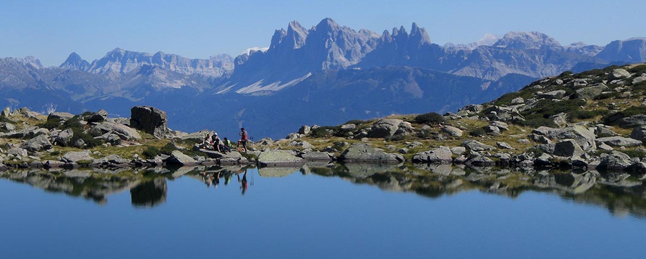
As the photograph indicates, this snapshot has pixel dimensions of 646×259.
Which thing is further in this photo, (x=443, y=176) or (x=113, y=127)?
(x=113, y=127)

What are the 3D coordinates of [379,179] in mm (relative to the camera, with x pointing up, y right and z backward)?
(-4874, 5480, -60458)

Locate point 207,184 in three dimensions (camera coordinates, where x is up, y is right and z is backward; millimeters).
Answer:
(-5055, -10763, -56183)

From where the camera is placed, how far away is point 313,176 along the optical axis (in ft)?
205

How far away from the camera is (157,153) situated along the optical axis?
6888 cm

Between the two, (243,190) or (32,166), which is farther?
(32,166)

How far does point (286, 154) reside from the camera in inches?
2886

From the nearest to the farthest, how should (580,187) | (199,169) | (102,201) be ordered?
(102,201) < (580,187) < (199,169)

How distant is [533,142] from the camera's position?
75067 mm

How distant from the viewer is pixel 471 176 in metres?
61.3

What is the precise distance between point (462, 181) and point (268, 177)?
19044 millimetres

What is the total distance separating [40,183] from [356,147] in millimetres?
36778

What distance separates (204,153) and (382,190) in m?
27.0

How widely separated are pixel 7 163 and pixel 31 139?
6.64 meters

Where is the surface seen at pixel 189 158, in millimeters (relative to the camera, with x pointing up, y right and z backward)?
(-3376, -15378, -69759)

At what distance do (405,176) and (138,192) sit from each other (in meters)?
26.2

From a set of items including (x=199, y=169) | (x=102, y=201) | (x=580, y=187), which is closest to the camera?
(x=102, y=201)

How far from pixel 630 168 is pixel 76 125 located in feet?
209

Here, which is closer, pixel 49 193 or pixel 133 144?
pixel 49 193

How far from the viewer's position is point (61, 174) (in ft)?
196

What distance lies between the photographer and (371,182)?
57879 mm

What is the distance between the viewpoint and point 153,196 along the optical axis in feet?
158

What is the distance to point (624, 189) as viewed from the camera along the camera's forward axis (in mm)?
52360
